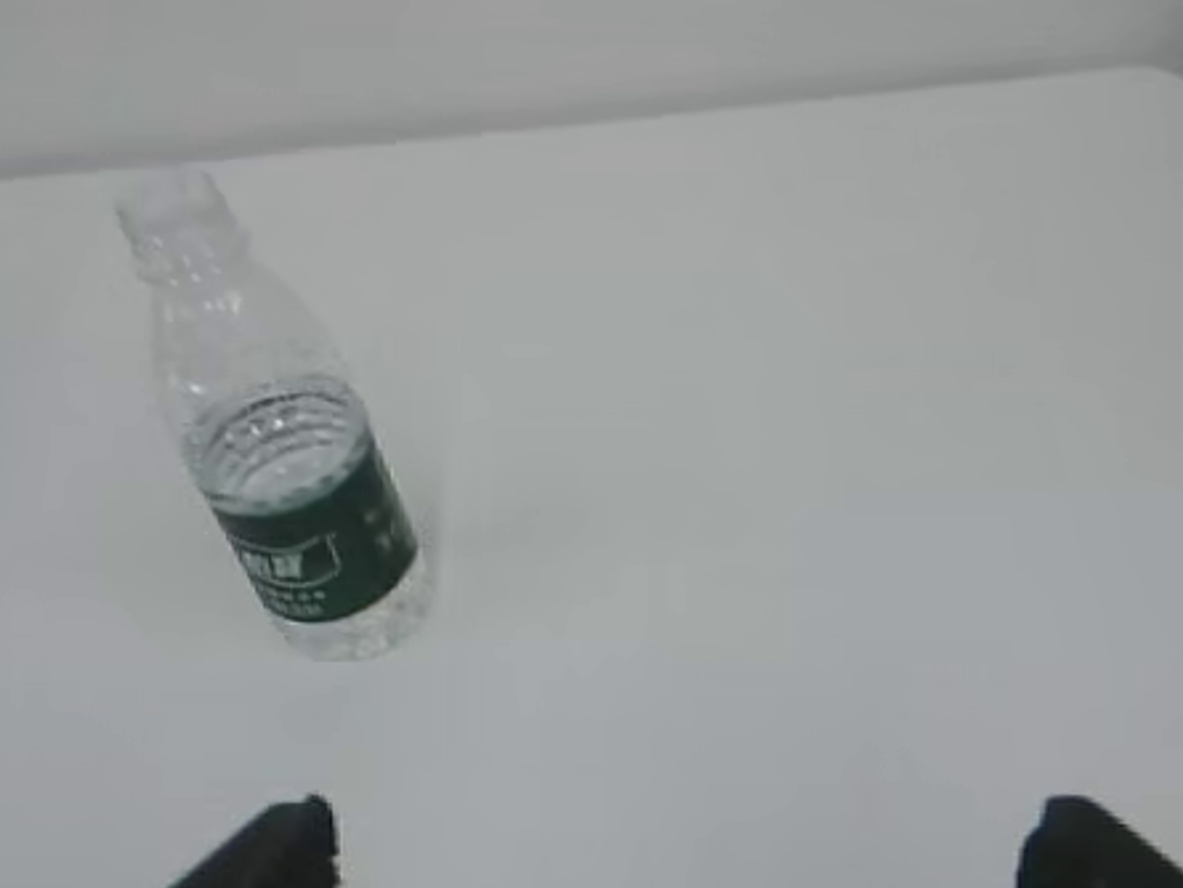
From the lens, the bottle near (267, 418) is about 0.392 m away.
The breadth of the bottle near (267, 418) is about 0.054 m.
